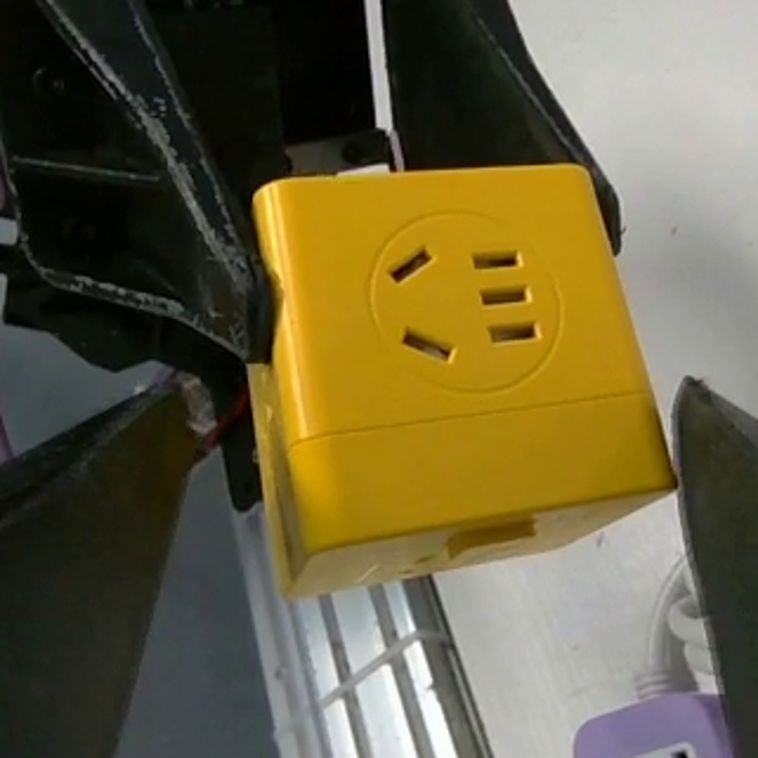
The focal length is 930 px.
[request] Suppose a hand presses on the camera-view left side of the purple power strip and shoves it sideways; will the purple power strip go toward the gripper or away from the gripper?
[reply] away from the gripper
[request] Sweeping the purple power strip closer to the yellow plug: fingers go on which side of the purple power strip, left or right, in the camera view?
[reply] right
[request] Switching sharp focus from the yellow plug to the purple power strip, should the focus distance move nearer or farther?
[reply] farther
[request] A shout from the camera bounces off each object. Which of the purple power strip or the yellow plug sends its echo back slower?
[reply] the purple power strip
